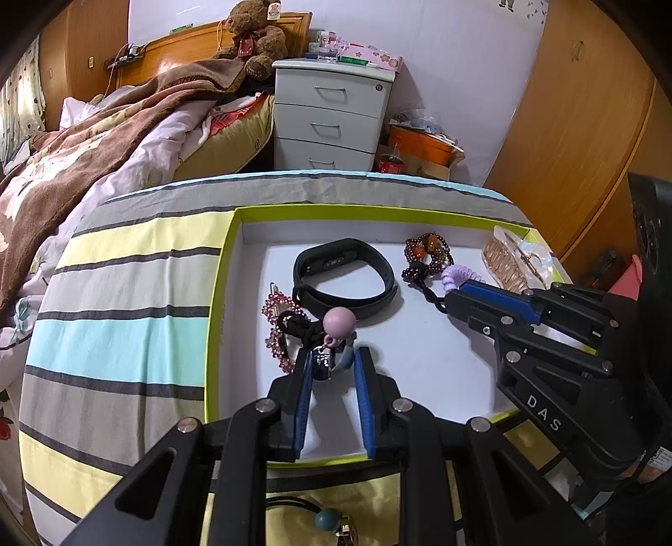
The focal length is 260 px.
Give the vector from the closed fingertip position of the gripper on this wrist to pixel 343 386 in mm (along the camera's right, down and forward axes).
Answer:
(6, 17, 1)

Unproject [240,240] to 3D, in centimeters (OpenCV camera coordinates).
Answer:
(-6.3, -3.4, 16.9)

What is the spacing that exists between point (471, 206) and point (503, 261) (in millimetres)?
116

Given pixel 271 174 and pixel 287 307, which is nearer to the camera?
pixel 287 307

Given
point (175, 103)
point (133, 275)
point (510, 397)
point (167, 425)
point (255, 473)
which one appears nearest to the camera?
point (255, 473)

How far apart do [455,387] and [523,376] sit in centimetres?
6.4

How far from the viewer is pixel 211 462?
0.064m

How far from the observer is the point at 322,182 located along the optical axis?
244 mm

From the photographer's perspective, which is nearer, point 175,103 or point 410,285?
point 410,285

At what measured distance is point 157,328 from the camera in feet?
0.441

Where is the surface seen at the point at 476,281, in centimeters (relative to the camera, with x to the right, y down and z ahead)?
(9.3, -0.5, 14.8)

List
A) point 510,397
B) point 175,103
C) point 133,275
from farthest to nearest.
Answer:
1. point 175,103
2. point 133,275
3. point 510,397

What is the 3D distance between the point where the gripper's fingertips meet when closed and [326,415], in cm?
3.1

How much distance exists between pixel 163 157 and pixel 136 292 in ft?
1.406

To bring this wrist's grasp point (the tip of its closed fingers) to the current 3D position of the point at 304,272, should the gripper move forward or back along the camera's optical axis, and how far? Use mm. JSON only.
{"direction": "forward", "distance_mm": 28}

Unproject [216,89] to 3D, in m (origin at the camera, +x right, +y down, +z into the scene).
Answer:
(-0.388, -0.667, 0.605)

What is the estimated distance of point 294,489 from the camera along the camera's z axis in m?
0.097

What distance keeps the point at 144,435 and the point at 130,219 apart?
0.650 feet

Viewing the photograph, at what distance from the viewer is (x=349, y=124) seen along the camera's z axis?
29.30 inches

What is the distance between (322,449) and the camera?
0.110m

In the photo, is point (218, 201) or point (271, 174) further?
point (271, 174)

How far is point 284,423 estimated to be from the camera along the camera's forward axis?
2.92 inches

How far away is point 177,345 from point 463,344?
18.1cm

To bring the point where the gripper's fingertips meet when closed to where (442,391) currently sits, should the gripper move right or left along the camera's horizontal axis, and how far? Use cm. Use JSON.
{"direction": "right", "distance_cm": 6.5}

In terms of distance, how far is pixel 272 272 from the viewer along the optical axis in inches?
6.67

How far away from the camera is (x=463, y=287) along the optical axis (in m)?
0.150

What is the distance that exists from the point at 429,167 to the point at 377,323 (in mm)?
1053
